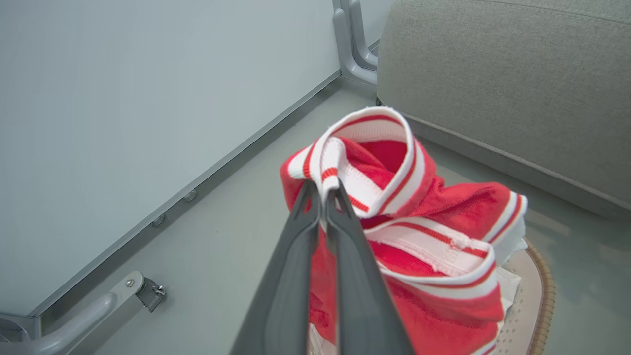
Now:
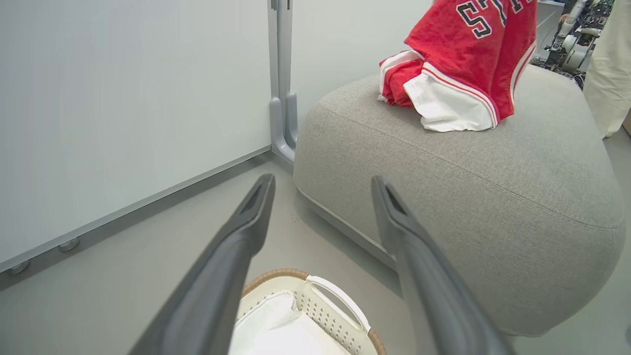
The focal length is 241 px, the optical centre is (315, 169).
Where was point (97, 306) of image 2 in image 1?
[228, 242]
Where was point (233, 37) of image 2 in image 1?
out of view
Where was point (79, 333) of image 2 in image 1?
[222, 265]
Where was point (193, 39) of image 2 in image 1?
out of view
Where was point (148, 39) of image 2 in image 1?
out of view
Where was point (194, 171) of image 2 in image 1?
[274, 111]
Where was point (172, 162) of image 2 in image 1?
[253, 105]
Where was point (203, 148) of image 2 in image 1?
[277, 85]
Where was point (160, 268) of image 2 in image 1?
[270, 205]
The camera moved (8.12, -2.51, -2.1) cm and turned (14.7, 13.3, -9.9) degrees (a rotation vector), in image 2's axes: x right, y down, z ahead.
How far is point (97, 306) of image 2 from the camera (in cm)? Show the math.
Match in image 1: (228, 242)
Lens distortion: too large to triangulate
Estimated depth ≈ 43.7 cm
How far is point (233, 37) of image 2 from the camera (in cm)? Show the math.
Match in image 1: out of view, so can't triangulate
Estimated depth ≈ 55.5 cm
